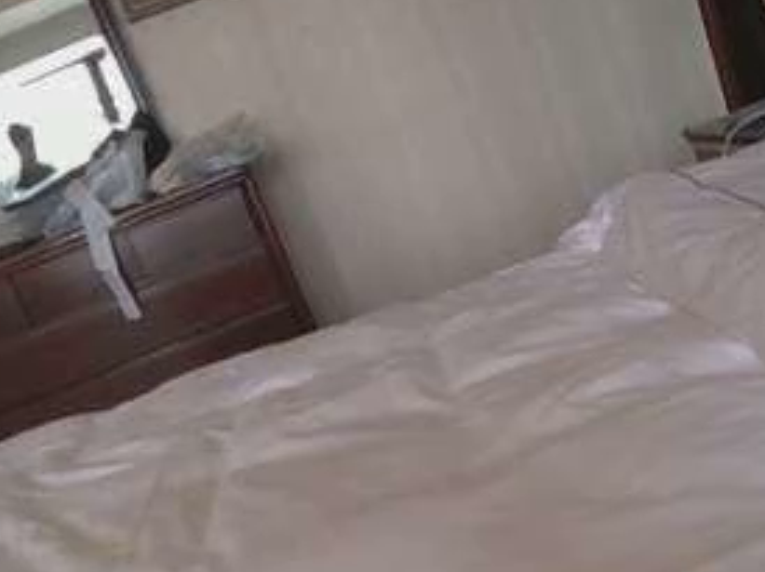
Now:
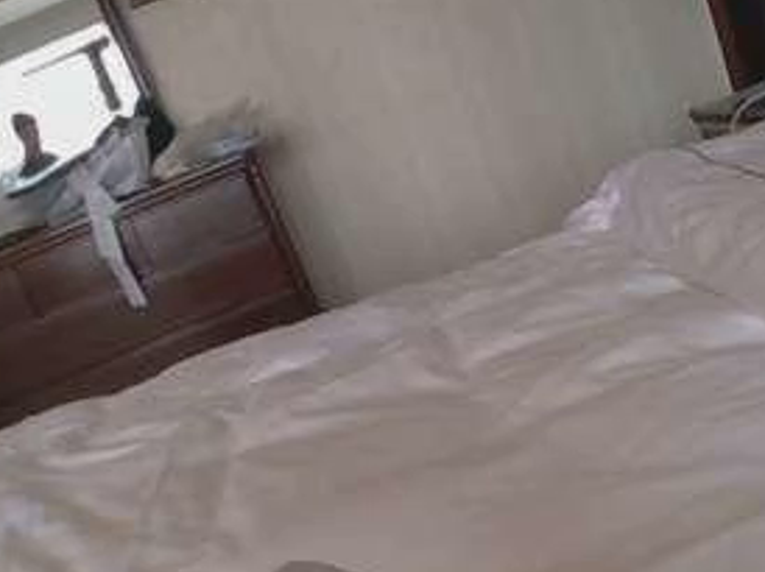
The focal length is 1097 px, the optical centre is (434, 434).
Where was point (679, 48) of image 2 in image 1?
[675, 67]
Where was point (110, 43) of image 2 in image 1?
[107, 55]
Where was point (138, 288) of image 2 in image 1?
[133, 302]
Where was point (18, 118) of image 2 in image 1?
[15, 130]
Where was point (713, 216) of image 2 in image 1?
[702, 242]
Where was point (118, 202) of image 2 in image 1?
[114, 215]
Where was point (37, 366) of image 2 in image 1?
[31, 379]
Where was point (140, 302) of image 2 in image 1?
[136, 316]
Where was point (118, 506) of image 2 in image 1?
[108, 526]
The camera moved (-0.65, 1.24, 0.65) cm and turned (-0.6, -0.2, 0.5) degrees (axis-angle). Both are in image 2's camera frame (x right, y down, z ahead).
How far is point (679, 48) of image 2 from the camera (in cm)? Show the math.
In image 1: (675, 67)
Lens distortion: small
Corrected for the turn = (675, 67) rotated by (0.6, 0.2, -0.5) degrees = (677, 52)
Shift in y = 52 - 48 = 4 px, too small to triangulate
Estimated depth ≈ 370.7 cm
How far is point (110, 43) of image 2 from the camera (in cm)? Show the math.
In image 1: (107, 55)
Lens distortion: small
Corrected for the turn = (107, 55) rotated by (0.6, 0.2, -0.5) degrees = (107, 45)
Shift in x = 107 - 110 = -3 px, too small to triangulate
Estimated depth ≈ 344.4 cm
